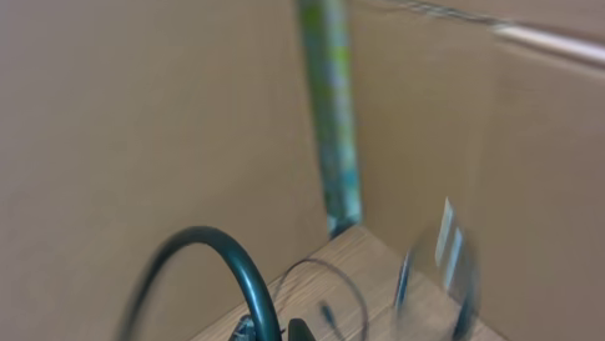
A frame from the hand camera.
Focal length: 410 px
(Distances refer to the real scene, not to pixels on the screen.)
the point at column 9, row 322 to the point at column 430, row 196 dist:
55.2 cm
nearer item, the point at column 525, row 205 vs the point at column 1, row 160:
the point at column 1, row 160
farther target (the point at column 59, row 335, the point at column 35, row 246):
the point at column 59, row 335
